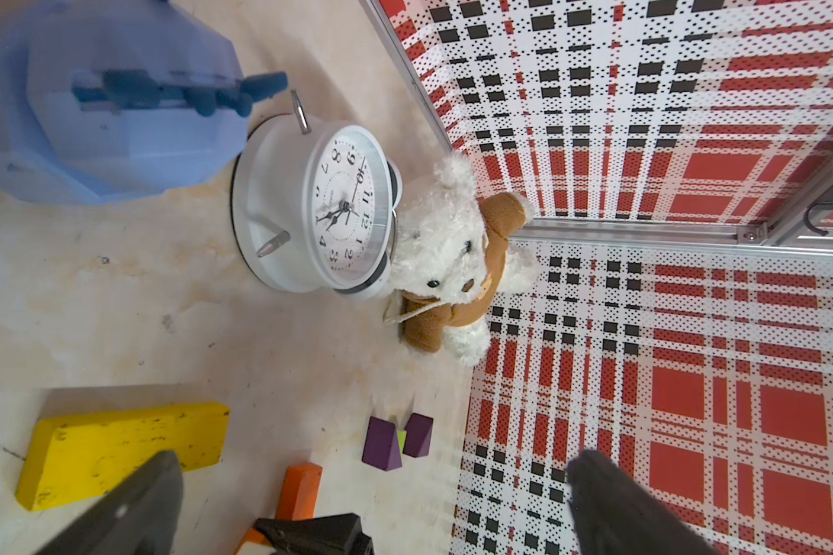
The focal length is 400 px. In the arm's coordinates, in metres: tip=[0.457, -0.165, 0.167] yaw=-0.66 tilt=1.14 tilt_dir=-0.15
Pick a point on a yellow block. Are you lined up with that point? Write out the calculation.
Yellow block: at (89, 449)
Spot straight below the gripper: (54, 377)
Offset right in the image ≈ 0.007 m
Offset up in the image ≈ -0.029 m
Image right, in the arm's axes = (cos(yaw), sin(yaw)) = (cos(-0.66), sin(-0.66)) = (0.790, -0.613)
Image up, in the arm's axes = (-sin(yaw), cos(yaw)) = (0.613, 0.790)
Move = offset right × image right + offset up × image up = 0.007 × (0.790, -0.613) + (-0.029) × (0.613, 0.790) = (-0.012, -0.027) m
Target = tip + move = (0.457, -0.165) + (-0.012, -0.027) = (0.445, -0.192) m
Distance to move = √((-0.012)² + (-0.027)²) = 0.030 m
Lined up (within 0.02 m)? 0.030 ≥ 0.02, so no
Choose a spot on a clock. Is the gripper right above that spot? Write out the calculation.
Clock: at (315, 185)
Spot straight below the gripper: (54, 377)
Offset right in the image ≈ 0.098 m
Offset up in the image ≈ 0.081 m
Image right, in the arm's axes = (cos(yaw), sin(yaw)) = (cos(-0.66), sin(-0.66)) = (0.790, -0.613)
Image up, in the arm's axes = (-sin(yaw), cos(yaw)) = (0.613, 0.790)
Move = offset right × image right + offset up × image up = 0.098 × (0.790, -0.613) + 0.081 × (0.613, 0.790) = (0.127, 0.004) m
Target = tip + move = (0.457, -0.165) + (0.127, 0.004) = (0.584, -0.161) m
Distance to move = √(0.127² + 0.004²) = 0.127 m
Lined up (within 0.02 m)? 0.127 ≥ 0.02, so no
